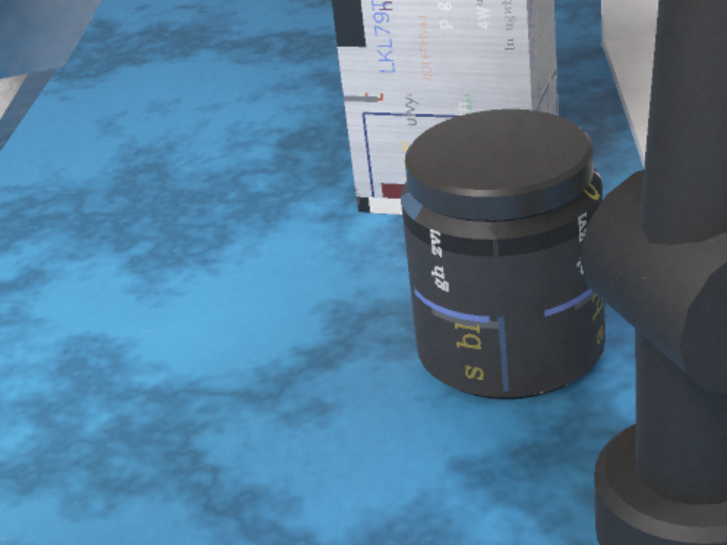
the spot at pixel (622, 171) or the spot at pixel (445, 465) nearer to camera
The spot at pixel (445, 465).
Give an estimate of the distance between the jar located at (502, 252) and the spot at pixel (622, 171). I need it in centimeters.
Approximately 24.0 centimetres.
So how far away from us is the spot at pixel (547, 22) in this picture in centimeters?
Approximately 74.1 centimetres.
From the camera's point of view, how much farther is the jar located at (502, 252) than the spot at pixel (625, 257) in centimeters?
Approximately 11.1 centimetres.
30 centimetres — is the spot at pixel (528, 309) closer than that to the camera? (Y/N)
N.
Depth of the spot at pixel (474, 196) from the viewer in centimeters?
Approximately 56.8 centimetres.
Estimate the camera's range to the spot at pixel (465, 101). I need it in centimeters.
Approximately 72.7 centimetres.
